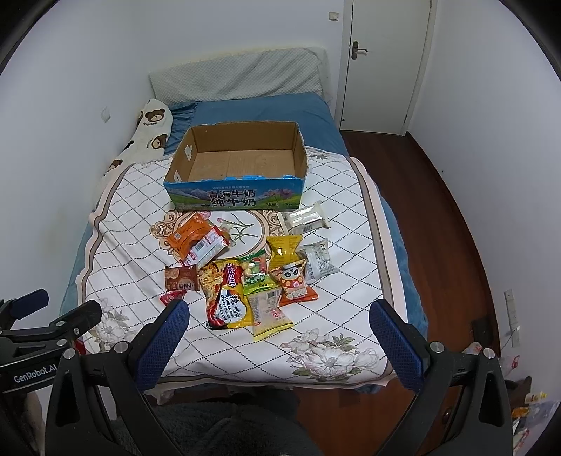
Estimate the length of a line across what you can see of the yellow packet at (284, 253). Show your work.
Physical size ≈ 6.9 cm
Opposite edges: (284, 236), (285, 264)
Apparent size = √((285 − 284)² + (264 − 236)²) = 28 px
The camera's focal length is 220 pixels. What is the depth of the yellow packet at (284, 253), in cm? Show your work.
Distance = focal length × physical size / apparent size = 220 × 6.9 / 28 = 54.2 cm
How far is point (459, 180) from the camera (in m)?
1.35
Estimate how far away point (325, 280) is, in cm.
49.0
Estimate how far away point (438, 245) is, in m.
1.32
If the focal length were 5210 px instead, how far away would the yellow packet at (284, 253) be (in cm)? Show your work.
Distance = focal length × physical size / apparent size = 5210 × 6.9 / 28 = 1283.9 cm
